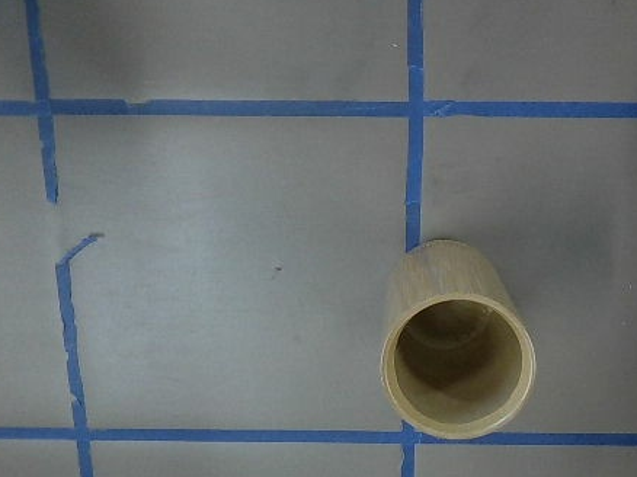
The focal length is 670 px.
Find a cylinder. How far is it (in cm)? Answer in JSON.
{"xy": [455, 357], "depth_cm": 45.7}
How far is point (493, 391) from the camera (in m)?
0.390
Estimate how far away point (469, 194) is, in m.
0.458
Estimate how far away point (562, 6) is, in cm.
42.6
